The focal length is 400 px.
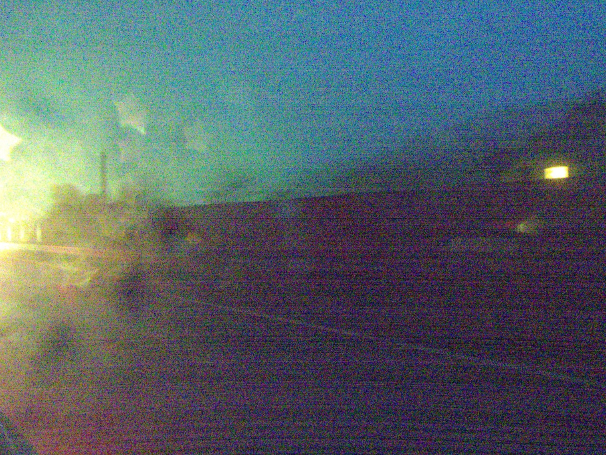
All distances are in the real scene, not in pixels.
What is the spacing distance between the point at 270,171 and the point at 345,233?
116 inches

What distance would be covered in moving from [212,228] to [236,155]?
2.31 m

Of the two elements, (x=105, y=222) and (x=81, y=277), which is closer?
(x=81, y=277)

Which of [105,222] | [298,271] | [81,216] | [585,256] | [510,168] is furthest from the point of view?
[510,168]

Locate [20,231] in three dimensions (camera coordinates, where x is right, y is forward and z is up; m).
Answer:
(-19.06, 27.66, -0.26)

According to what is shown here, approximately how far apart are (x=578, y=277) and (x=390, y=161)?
3517cm

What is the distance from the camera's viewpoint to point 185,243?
1276 cm

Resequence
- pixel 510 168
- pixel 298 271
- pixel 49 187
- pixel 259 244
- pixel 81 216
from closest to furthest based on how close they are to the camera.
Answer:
pixel 298 271 < pixel 259 244 < pixel 81 216 < pixel 49 187 < pixel 510 168

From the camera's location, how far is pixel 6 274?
14.7 meters

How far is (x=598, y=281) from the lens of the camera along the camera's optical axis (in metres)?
5.41

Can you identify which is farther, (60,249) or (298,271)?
(60,249)

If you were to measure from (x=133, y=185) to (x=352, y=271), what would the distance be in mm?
10604

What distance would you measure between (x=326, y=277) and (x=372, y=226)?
1.42m

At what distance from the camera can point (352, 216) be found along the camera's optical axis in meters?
8.34

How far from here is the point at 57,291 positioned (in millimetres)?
10304

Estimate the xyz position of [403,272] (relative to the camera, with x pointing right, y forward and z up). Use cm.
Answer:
(160, 630, -70)

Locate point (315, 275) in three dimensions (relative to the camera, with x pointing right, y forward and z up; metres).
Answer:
(0.24, 7.60, -0.89)

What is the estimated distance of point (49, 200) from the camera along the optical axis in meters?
19.7

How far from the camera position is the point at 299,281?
925 centimetres

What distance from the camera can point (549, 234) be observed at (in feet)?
19.1

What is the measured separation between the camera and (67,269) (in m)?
17.0

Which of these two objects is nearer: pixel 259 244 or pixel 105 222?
pixel 259 244

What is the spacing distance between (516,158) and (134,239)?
29170 mm
